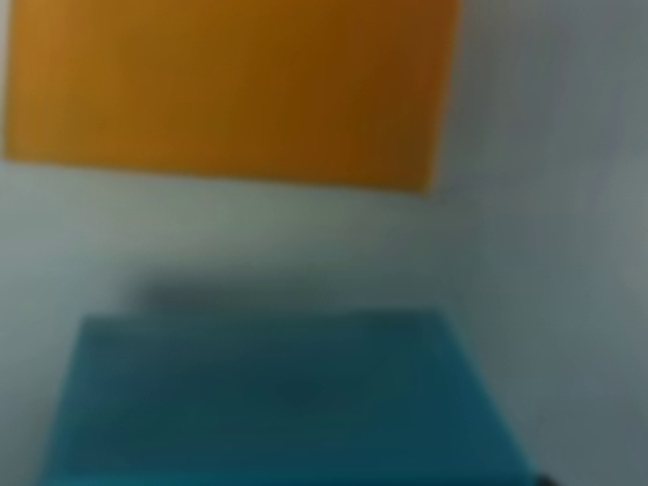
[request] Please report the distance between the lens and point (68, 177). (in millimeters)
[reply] It's about 148 millimeters away.
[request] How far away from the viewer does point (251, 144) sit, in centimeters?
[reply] 12.1 centimeters from the camera.
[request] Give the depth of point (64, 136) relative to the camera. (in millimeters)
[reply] Point (64, 136) sits about 118 millimeters away.
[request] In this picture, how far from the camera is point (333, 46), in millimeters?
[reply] 119 millimeters from the camera.
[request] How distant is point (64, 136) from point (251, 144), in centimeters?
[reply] Approximately 1.8 centimeters.
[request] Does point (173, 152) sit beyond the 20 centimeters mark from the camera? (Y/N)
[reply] N.
